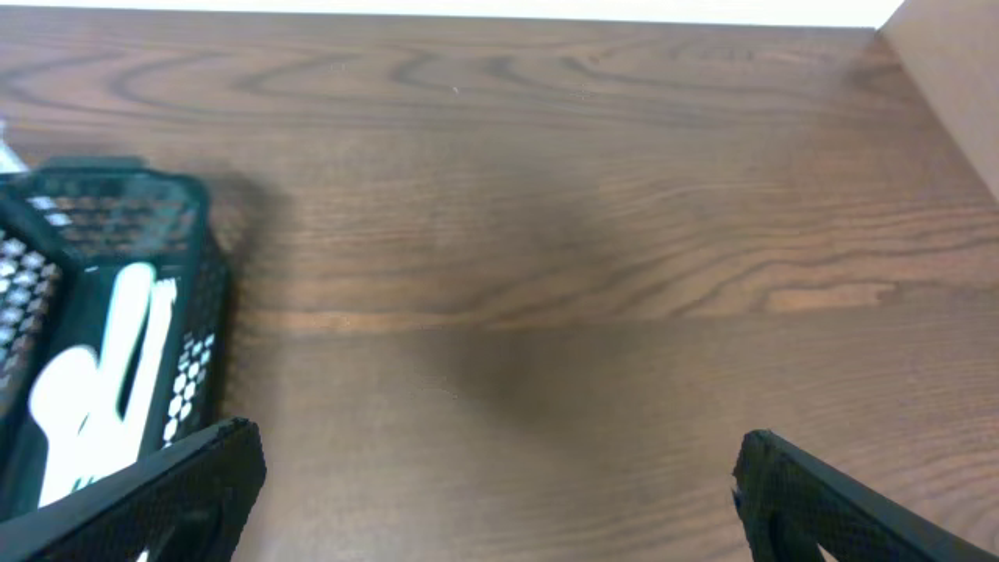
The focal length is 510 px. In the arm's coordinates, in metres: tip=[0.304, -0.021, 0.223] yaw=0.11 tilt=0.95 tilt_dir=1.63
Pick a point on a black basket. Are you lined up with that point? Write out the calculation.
Black basket: pixel (99, 213)
Where the gripper would land if lowered straight down: (465, 534)
Gap right in the image ≈ -0.230 m
Gap up in the image ≈ 0.167 m
Image right, in the arm's axes = (cos(yaw), sin(yaw)) = (cos(0.11), sin(0.11)) = (0.994, 0.110)
Image up, in the arm's axes = (-sin(yaw), cos(yaw)) = (-0.110, 0.994)
Move = gap right × image right + gap up × image up = -0.230 × (0.994, 0.110) + 0.167 × (-0.110, 0.994) = (-0.247, 0.141) m
Target = tip + move = (0.304, -0.021) + (-0.247, 0.141) = (0.057, 0.120) m
Distance to move = √((-0.247)² + 0.141²) = 0.284 m
Lined up (within 0.02 m)? 0.284 ≥ 0.02, so no
